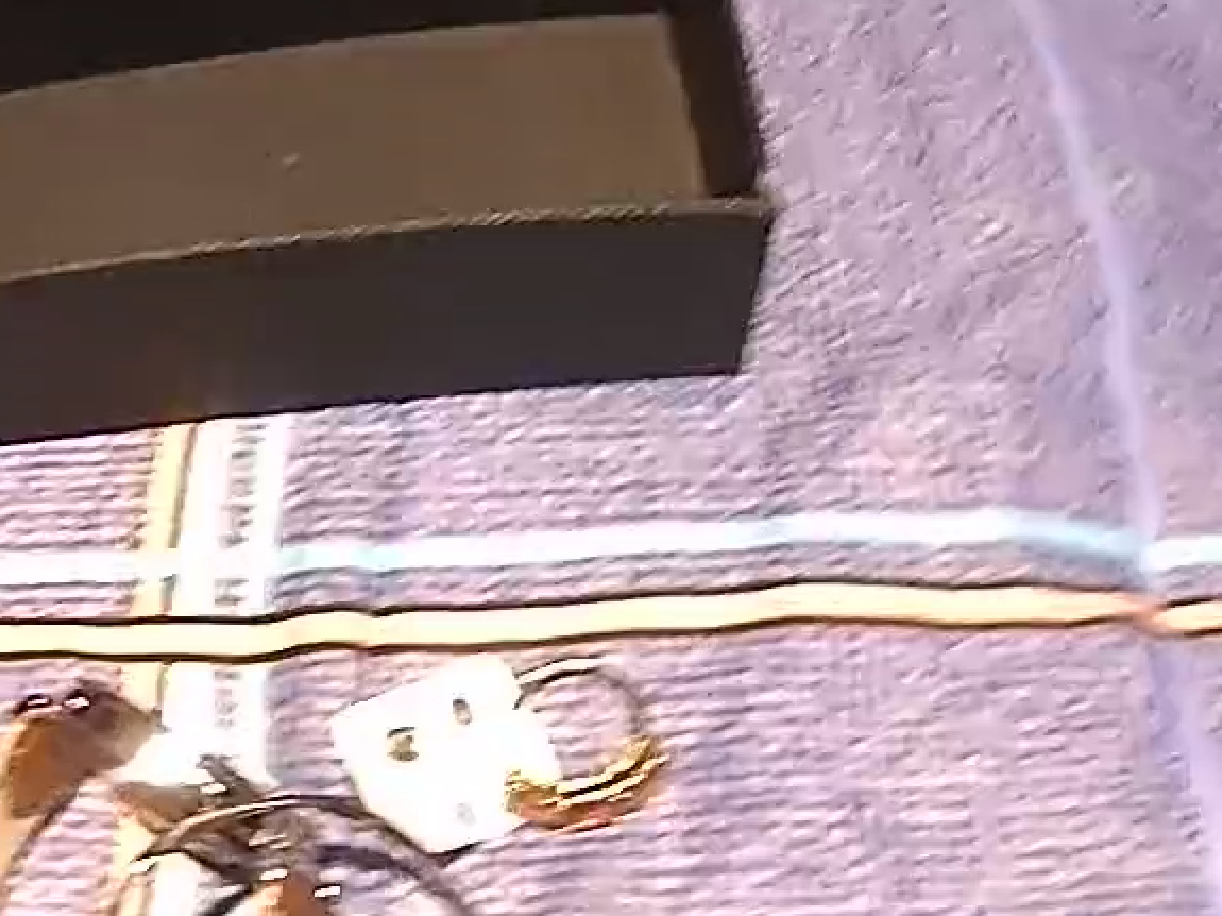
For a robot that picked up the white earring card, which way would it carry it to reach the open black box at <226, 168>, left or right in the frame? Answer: left
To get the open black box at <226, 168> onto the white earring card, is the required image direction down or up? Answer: down
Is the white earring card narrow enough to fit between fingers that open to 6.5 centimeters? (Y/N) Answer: Y
